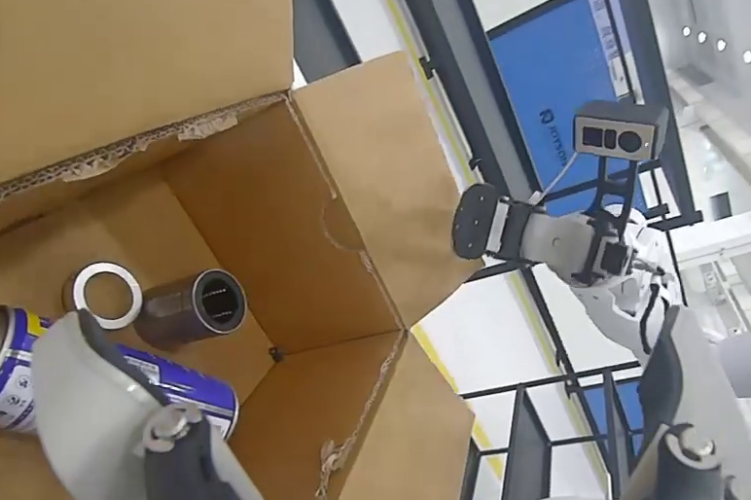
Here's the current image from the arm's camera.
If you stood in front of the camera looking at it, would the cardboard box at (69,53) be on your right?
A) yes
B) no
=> A)
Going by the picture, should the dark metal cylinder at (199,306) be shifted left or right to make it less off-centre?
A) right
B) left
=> A)
